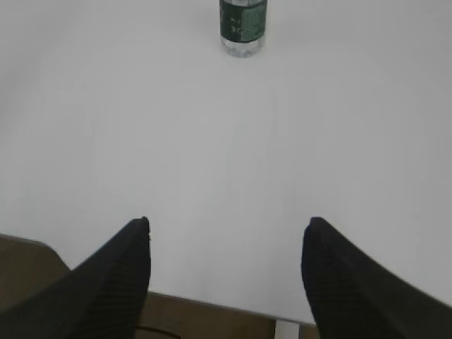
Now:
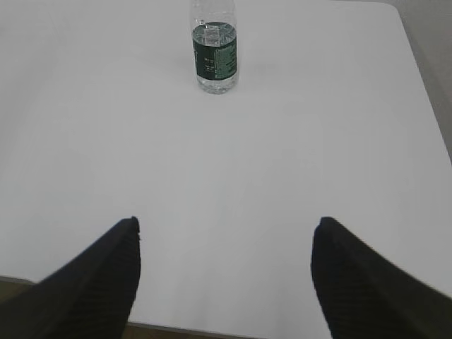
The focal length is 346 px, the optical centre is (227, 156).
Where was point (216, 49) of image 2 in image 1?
[244, 9]
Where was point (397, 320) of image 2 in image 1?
on the gripper
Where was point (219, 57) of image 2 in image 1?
[247, 18]
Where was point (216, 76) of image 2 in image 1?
[242, 39]
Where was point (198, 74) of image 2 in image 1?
[222, 35]
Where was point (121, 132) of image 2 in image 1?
[138, 92]
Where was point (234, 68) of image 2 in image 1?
[262, 30]
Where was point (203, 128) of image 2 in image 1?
[223, 95]
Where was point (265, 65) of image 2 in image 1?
[296, 28]
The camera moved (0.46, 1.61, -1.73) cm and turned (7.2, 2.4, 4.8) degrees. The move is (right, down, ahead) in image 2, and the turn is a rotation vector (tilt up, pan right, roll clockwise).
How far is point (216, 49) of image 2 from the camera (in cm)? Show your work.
In image 1: (244, 9)
Lens distortion: small
With the camera's turn undone = (244, 9) rotated by (-7.2, -2.4, -4.8) degrees = (219, 58)
Disparity in y = 58 - 49 = 9 px, too small to triangulate
Depth by eye ≈ 45.2 cm
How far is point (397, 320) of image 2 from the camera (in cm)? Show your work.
In image 1: it moves with the camera, so can't triangulate
Depth by eye ≈ 7.2 cm
